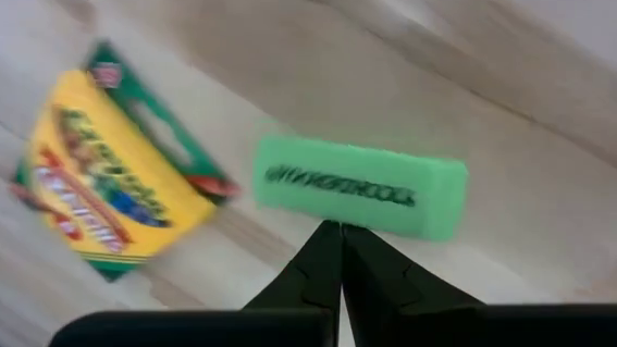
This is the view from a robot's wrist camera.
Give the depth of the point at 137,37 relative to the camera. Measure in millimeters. about 116 mm
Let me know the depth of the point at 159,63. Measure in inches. about 4.6 in
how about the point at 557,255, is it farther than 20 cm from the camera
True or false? false
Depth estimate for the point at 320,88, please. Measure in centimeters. about 10.1 cm
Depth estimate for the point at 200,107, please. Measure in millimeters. about 121 mm
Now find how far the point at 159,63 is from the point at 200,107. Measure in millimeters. about 19 mm
